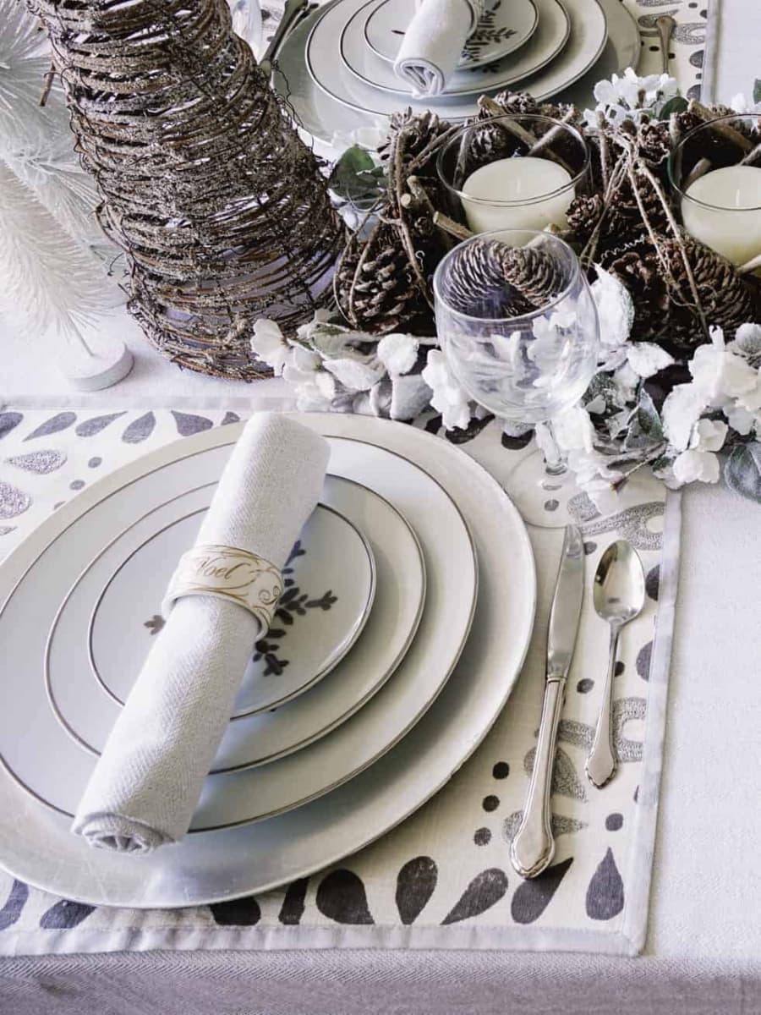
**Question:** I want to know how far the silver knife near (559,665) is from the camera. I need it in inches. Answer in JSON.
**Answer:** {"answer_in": 31.2}

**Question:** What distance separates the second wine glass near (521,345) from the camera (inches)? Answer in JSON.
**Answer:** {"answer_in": 31.9}

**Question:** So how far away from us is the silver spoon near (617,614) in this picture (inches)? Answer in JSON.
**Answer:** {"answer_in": 32.2}

